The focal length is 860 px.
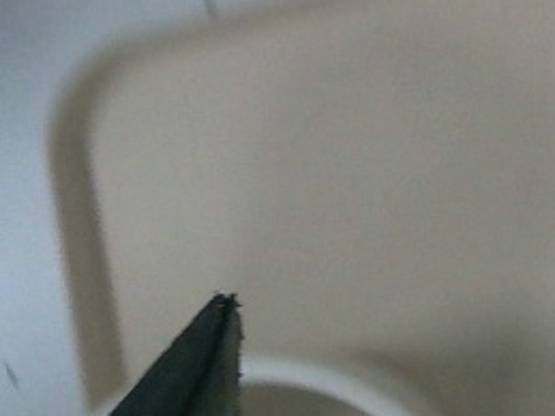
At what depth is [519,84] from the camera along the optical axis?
11.08 inches

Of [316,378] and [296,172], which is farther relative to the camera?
[296,172]

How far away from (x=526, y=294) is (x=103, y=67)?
0.166 m

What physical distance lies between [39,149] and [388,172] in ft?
0.403

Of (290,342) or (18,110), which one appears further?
(18,110)

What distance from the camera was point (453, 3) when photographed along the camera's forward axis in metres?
0.291

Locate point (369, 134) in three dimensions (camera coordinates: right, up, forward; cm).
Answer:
(3.1, 2.5, 28.7)

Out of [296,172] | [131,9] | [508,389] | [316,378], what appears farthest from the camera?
[131,9]

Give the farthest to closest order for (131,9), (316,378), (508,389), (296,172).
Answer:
(131,9), (296,172), (508,389), (316,378)

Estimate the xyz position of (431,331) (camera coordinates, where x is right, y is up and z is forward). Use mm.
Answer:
(49, -39, 272)

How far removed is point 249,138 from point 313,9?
2.03 inches

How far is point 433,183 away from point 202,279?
82 mm

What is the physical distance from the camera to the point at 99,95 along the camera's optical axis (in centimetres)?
30.7

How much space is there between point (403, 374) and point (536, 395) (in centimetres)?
4.1

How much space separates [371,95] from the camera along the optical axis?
0.951 ft

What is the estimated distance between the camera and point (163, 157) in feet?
0.978

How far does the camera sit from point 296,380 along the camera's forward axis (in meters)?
0.207

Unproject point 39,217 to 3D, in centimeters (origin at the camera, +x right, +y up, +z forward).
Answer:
(-8.1, -0.3, 30.2)

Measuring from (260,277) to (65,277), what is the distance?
66 mm

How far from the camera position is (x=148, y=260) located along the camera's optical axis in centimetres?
29.2

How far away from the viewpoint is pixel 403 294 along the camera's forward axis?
276 mm

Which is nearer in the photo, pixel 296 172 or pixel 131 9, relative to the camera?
pixel 296 172

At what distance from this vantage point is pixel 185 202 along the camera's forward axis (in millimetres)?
293
